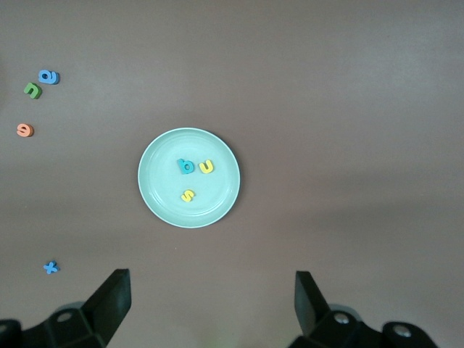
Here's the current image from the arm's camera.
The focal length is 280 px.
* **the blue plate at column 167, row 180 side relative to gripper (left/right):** Left.
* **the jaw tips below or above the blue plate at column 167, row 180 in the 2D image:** Below.
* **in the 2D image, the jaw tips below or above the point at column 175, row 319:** Above.
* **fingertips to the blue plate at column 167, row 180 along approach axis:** 404 millimetres.
